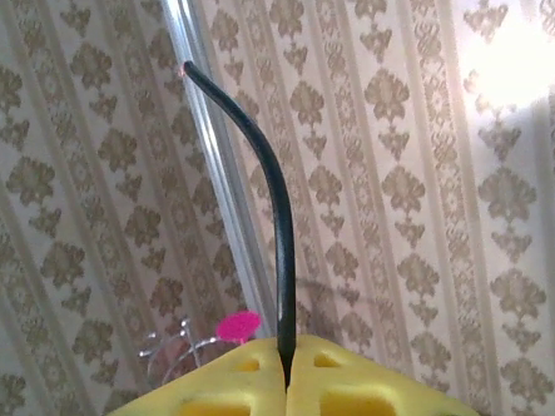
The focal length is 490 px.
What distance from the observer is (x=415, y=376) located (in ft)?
2.673

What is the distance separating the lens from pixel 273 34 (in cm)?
72.7

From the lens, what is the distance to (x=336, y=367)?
3.14 inches

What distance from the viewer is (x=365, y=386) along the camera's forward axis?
0.242 ft

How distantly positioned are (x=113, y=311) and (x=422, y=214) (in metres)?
0.509

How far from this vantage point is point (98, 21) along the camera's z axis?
738 mm

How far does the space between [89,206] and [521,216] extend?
0.610 metres

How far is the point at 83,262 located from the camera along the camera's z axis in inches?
29.97

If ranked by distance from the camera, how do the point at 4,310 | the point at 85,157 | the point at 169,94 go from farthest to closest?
the point at 169,94 → the point at 85,157 → the point at 4,310

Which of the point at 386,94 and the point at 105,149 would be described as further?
the point at 105,149

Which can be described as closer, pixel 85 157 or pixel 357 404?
pixel 357 404

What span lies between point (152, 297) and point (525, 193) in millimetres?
603

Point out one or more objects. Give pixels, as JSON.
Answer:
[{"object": "black strand", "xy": [281, 208]}]

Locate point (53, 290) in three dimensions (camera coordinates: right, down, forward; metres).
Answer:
(-0.333, 0.121, 0.733)

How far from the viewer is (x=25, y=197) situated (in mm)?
693

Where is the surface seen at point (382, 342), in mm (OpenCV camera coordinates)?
(177, 226, 837)

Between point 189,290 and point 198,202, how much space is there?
6.31 inches

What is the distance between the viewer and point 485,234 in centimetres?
62.5
